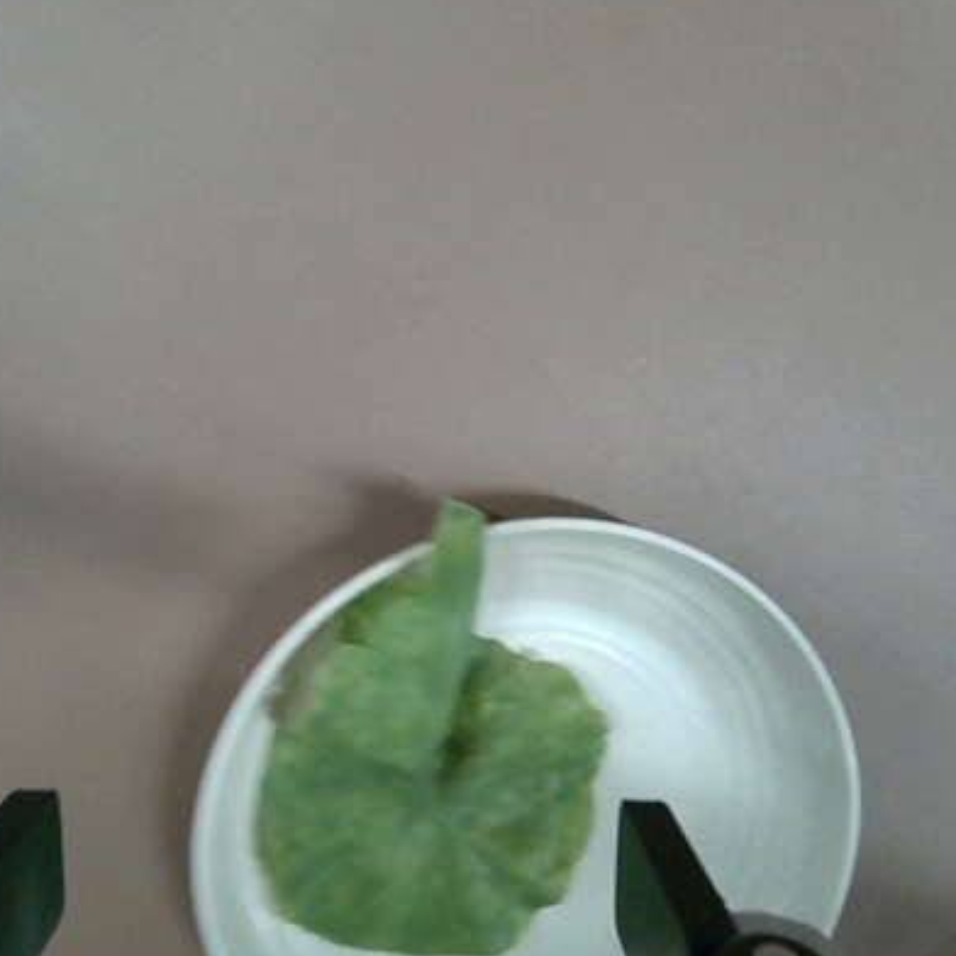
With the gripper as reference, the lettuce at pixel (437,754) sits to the right.
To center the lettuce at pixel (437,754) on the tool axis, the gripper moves 2.1 cm right and 2.6 cm down.
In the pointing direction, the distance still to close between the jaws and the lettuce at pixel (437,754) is 11.1 cm.
